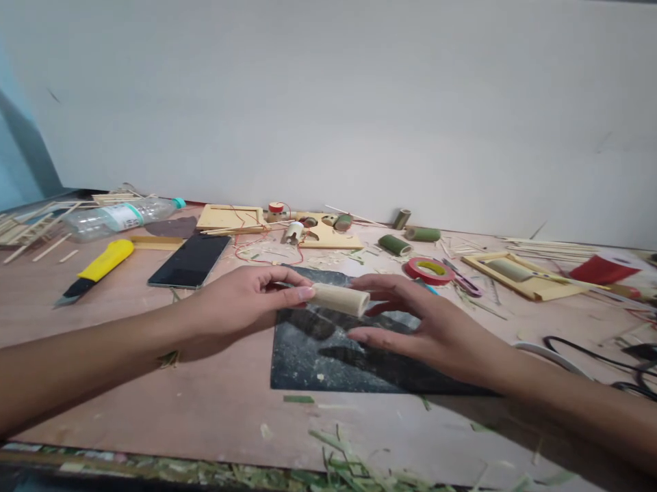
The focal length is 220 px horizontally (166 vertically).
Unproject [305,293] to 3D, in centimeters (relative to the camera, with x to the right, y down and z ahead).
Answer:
(-2.5, 6.5, 22.3)

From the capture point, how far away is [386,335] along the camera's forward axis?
207 mm

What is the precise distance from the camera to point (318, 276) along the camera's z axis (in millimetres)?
348

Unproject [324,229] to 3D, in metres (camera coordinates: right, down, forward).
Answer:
(-0.011, -0.048, 0.480)

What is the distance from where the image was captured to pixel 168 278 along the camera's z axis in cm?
26.9

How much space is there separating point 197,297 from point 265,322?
4.36 inches

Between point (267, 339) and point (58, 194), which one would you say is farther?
point (58, 194)

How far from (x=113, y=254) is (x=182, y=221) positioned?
0.17m

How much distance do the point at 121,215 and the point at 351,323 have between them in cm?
45.3

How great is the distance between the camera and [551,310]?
39.3 centimetres

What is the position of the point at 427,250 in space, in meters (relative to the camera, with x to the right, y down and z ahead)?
(0.202, 0.013, 0.500)

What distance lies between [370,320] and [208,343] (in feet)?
0.64

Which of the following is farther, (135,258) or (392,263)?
(392,263)

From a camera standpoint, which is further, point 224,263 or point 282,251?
point 282,251

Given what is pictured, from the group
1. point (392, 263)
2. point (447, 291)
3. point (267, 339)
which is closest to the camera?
point (267, 339)

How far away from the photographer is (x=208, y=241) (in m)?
0.37

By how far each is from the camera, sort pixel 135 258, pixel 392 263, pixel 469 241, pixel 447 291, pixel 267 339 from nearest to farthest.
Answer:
1. pixel 267 339
2. pixel 135 258
3. pixel 447 291
4. pixel 392 263
5. pixel 469 241

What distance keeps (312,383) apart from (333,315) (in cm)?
9.8

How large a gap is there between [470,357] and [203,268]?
323 millimetres

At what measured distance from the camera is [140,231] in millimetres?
373

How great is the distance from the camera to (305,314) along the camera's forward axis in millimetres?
276

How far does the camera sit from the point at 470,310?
355 mm

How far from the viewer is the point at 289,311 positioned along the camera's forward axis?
0.27 metres
